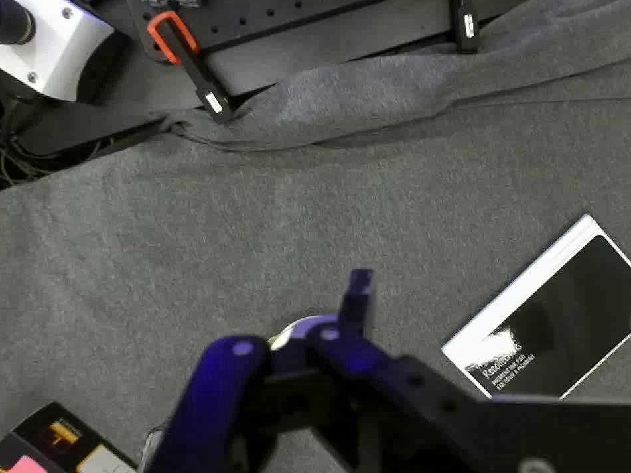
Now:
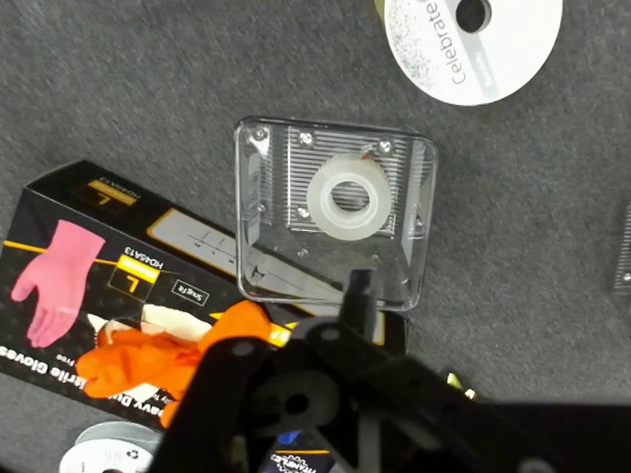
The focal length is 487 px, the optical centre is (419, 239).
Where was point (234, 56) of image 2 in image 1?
[174, 359]
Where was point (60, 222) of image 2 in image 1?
[23, 456]
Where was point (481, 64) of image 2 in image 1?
hidden
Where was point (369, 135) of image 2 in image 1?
hidden
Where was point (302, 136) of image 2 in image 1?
hidden
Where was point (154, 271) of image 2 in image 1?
out of view
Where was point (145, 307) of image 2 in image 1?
out of view
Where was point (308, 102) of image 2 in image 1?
hidden
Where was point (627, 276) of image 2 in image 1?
out of view
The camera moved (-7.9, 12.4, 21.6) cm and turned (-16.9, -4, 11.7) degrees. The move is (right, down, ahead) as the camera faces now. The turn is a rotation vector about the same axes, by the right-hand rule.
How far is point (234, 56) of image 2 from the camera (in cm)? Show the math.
Match in image 1: (174, 359)
Lens distortion: small
Without the rotation = (174, 359) rotated by (16.9, 4, -11.7) degrees = (237, 253)
Parallax in y = 253 − 56 = 197 px
Pixels from centre = 253 − 239 = 14 px
Depth = (focal length × move down − pixels from centre × move ahead) ÷ parallax = (487 × 12.4 − 14 × 21.6) ÷ 197 = (6038.8 − 302.4) ÷ 197 = 5736.4 ÷ 197 = 29.1 cm
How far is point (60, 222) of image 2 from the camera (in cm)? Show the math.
Match in image 1: (23, 456)
Lens distortion: small
Without the rotation = (23, 456) rotated by (16.9, 4, -11.7) degrees = (141, 355)
Parallax in y = 355 − 222 = 133 px
Pixels from centre = 355 − 239 = 116 px
Depth = (focal length × move down − pixels from centre × move ahead) ÷ parallax = (487 × 12.4 − 116 × 21.6) ÷ 133 = (6038.8 − 2505.6) ÷ 133 = 3533.2 ÷ 133 = 26.6 cm
